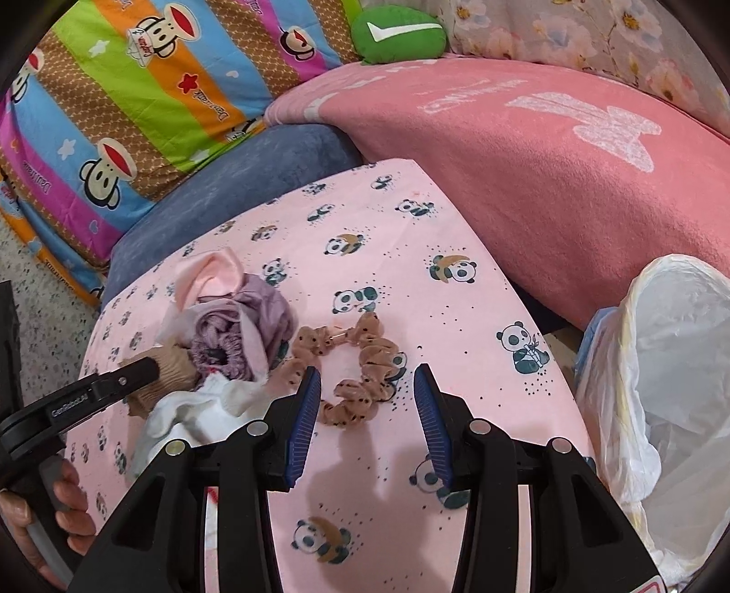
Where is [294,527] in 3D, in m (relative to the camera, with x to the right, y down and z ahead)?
(-0.042, 0.127, 0.123)

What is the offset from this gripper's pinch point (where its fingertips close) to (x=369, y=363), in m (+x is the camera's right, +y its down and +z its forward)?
(0.001, -0.004, 0.031)

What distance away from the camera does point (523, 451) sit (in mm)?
65

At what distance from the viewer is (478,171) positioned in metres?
0.311

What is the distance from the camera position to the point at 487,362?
0.152 m

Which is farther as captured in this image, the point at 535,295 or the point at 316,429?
the point at 535,295

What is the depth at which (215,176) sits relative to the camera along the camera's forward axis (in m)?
0.614

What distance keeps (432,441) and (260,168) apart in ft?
2.018

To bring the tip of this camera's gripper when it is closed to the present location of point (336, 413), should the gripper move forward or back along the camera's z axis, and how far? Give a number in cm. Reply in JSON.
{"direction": "forward", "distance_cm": 2.1}

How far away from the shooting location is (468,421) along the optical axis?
0.077 metres

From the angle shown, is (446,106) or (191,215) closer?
(446,106)

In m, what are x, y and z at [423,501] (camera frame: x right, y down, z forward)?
(0.029, 0.099, 0.118)

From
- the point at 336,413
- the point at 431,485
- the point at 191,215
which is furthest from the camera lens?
the point at 191,215

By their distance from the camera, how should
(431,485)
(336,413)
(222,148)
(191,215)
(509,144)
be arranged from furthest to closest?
(222,148), (191,215), (509,144), (336,413), (431,485)

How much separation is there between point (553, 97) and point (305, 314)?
0.480m

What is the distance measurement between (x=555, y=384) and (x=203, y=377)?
0.757 feet

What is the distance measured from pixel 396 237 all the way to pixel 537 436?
186 mm

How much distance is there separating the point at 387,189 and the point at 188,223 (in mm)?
435

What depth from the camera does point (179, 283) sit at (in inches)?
7.53

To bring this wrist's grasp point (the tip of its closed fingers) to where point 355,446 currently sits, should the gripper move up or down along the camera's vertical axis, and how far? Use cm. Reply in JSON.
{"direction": "down", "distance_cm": 4.2}

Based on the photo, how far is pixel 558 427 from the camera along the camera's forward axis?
0.117 meters

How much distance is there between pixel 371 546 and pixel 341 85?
86.9cm

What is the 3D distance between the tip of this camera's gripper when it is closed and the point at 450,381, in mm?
53

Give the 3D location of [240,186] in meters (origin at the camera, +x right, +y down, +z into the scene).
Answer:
(-0.267, -0.254, 0.517)

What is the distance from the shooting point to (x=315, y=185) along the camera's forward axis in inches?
13.58

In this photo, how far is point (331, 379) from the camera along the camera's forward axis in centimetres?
17.5

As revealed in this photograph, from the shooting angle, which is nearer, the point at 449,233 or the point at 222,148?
the point at 449,233
